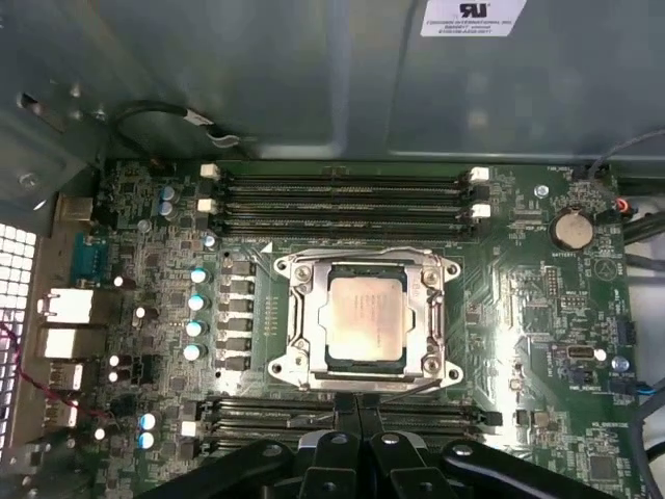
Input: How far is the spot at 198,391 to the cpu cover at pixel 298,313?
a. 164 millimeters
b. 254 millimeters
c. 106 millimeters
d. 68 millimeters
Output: d
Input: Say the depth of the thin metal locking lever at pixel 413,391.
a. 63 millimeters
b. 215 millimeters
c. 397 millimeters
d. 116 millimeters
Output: b
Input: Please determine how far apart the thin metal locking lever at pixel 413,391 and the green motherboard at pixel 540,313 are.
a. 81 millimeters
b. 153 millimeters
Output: a
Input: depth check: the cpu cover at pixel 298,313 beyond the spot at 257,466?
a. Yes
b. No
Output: a
